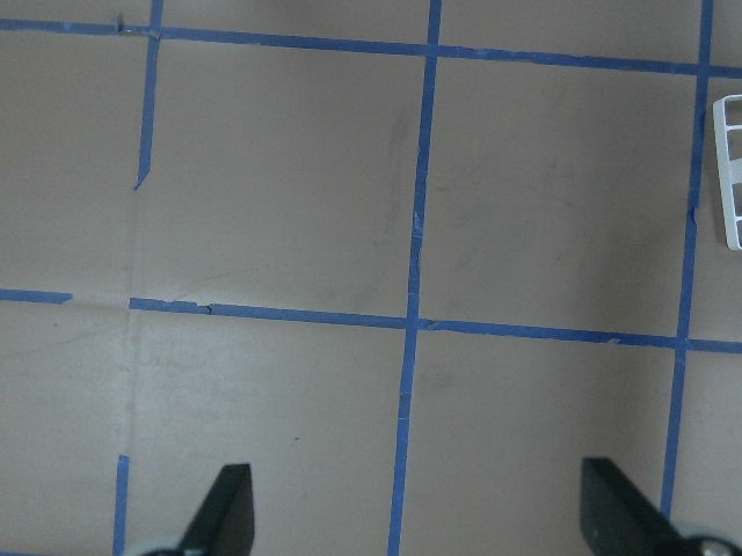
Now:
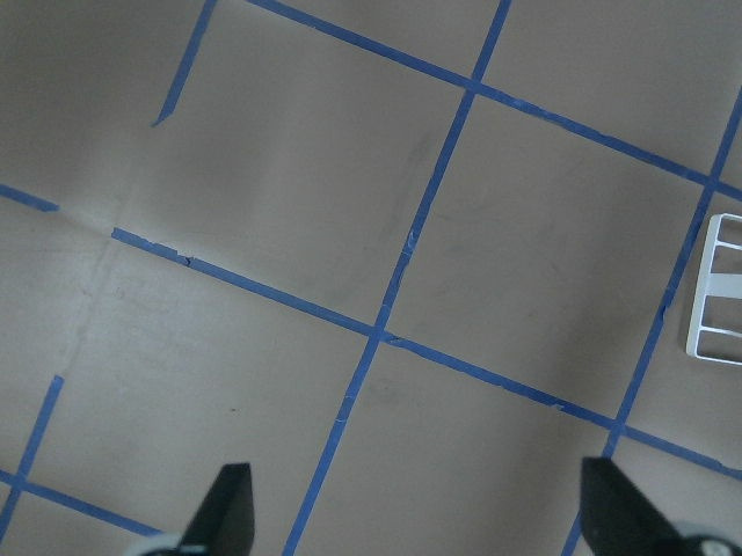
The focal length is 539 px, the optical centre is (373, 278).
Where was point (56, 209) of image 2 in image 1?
[70, 297]
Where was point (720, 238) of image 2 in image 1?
[729, 122]
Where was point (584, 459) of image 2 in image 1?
[657, 385]
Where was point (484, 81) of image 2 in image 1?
[441, 42]
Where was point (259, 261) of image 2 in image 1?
[276, 288]
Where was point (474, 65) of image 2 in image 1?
[427, 29]
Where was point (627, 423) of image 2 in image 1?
[690, 336]
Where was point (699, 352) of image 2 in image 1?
[740, 243]
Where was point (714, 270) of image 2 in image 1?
[733, 156]
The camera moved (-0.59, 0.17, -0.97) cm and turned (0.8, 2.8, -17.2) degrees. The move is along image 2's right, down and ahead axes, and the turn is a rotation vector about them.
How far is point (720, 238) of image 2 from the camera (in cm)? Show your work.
In image 1: (729, 122)
Lens distortion: small
With the camera's turn undone = (729, 122) rotated by (-0.8, -2.8, 17.2) degrees = (719, 239)
Parallax in x = 719 - 720 = -1 px, too small to triangulate
Estimated depth ≈ 49.2 cm
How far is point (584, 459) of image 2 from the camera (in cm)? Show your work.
In image 1: (657, 385)
Lens distortion: small
With the camera's turn undone = (657, 385) rotated by (-0.8, -2.8, 17.2) degrees = (581, 464)
Parallax in y = 464 - 459 = 5 px, too small to triangulate
Estimated depth ≈ 49.4 cm
